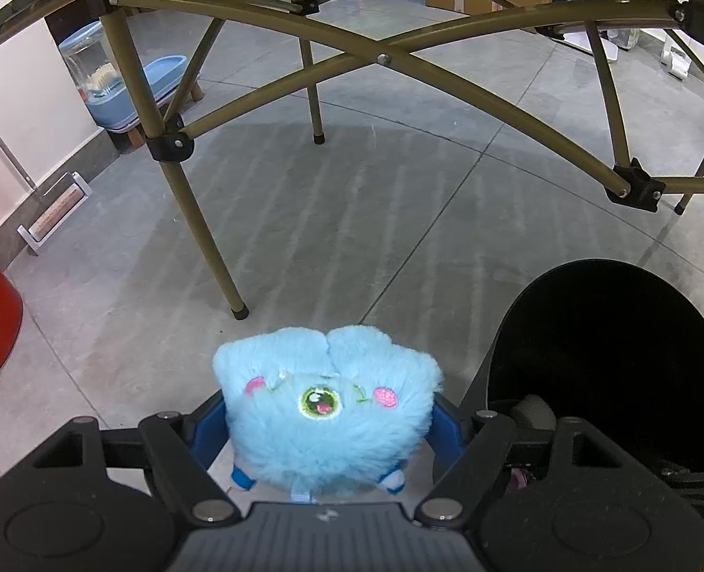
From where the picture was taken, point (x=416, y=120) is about 0.808 metres away.
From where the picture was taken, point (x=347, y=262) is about 0.594 metres away.
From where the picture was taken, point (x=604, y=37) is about 1.229 metres away.
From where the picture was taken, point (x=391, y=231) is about 0.625 metres away.
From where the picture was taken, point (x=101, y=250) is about 0.657 metres away.
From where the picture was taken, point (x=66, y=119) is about 0.665 metres away.
